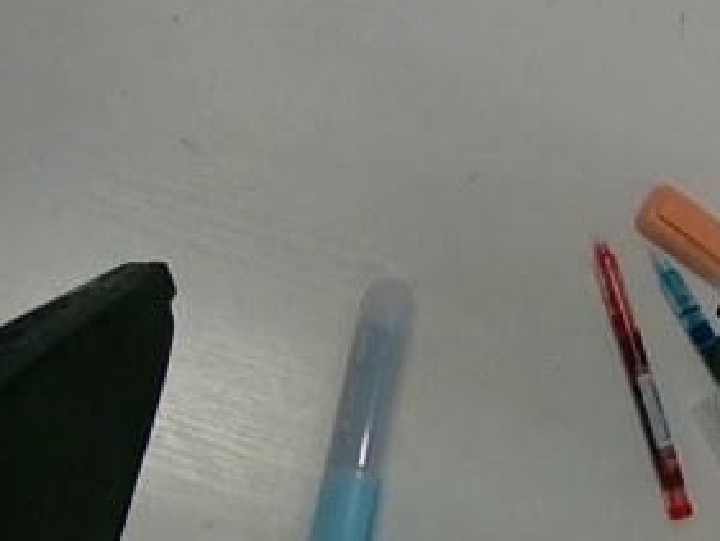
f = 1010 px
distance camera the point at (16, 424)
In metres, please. Around 0.108 m.
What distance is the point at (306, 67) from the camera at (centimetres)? It's roughly 42.5 cm from the lens.
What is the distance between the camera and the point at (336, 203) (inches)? Looks like 16.3 in.
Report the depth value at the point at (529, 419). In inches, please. About 15.8 in.
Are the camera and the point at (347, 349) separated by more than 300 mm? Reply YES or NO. YES
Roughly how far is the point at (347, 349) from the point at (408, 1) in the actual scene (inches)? Just about 6.2 in.
